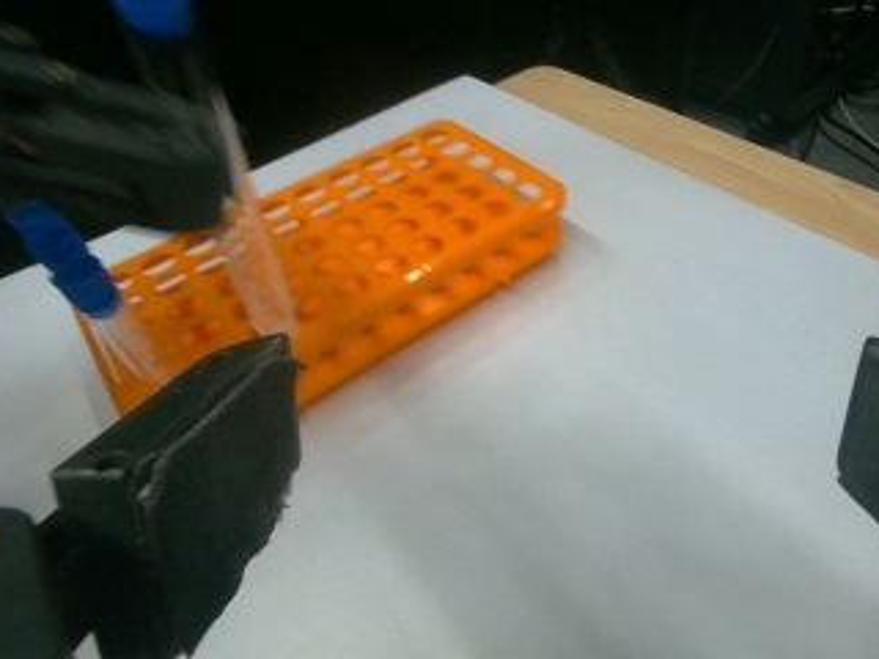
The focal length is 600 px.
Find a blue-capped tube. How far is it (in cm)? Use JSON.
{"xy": [53, 240], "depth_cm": 20.8}
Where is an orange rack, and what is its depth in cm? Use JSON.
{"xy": [413, 226], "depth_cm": 32.3}
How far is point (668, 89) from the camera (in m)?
1.487
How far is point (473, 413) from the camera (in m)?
0.291
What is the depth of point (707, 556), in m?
0.235
